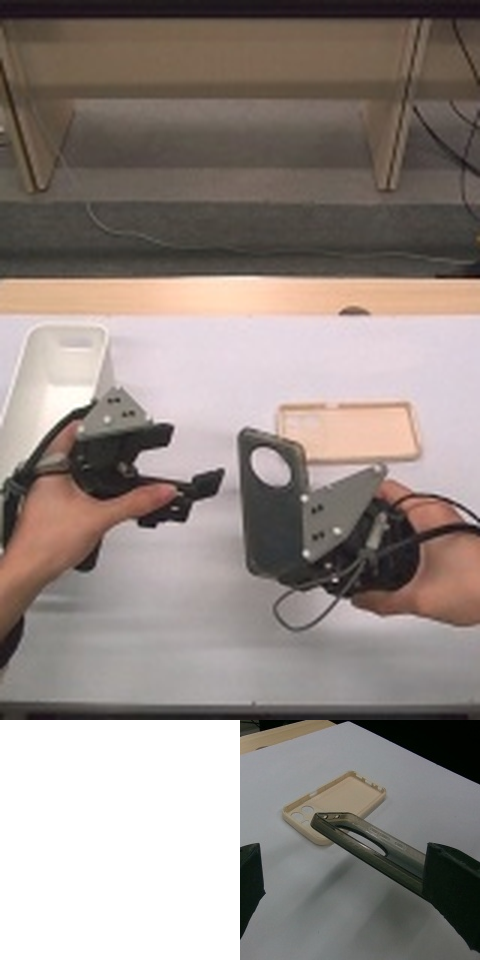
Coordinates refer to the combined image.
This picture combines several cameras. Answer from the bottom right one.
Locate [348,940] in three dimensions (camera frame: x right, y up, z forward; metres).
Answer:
(-0.011, -0.094, 0.202)

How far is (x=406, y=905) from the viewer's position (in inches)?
9.71

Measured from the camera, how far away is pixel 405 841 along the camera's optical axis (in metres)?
0.315

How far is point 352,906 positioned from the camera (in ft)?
0.742

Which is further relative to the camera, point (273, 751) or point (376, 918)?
point (273, 751)

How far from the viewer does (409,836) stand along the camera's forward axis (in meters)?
0.325

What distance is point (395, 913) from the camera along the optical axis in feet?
0.774

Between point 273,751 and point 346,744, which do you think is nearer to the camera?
point 273,751

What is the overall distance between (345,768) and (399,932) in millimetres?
297

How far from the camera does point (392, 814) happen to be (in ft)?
1.140

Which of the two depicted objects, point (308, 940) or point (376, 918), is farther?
point (376, 918)

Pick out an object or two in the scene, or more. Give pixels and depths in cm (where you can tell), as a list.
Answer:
- grey case (364, 842)
- beige phone case (337, 802): 33.2 cm

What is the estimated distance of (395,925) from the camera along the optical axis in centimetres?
22.7

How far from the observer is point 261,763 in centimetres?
35.3

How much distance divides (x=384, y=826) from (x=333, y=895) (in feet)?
0.457

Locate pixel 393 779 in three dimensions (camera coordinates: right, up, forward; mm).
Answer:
(61, 113, 419)

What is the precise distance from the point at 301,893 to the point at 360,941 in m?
0.074

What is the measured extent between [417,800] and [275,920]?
300 mm
